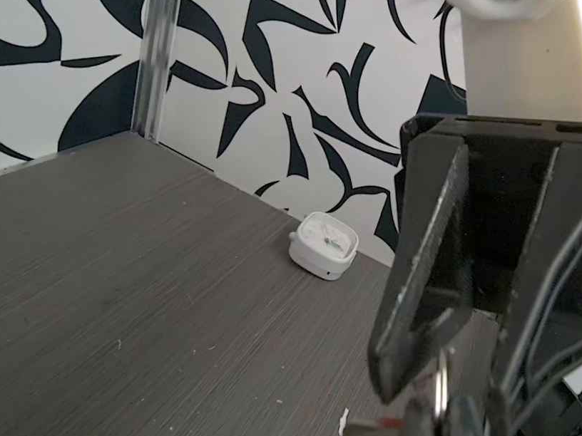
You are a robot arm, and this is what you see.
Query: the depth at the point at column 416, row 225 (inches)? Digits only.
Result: 5.3
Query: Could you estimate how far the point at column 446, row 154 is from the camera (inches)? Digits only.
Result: 6.0
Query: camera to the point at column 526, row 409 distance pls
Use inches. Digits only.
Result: 4.3
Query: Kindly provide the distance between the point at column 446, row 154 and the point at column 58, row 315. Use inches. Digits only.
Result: 21.7
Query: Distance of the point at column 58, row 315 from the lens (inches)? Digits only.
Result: 24.2
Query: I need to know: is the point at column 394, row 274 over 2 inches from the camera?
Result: Yes.
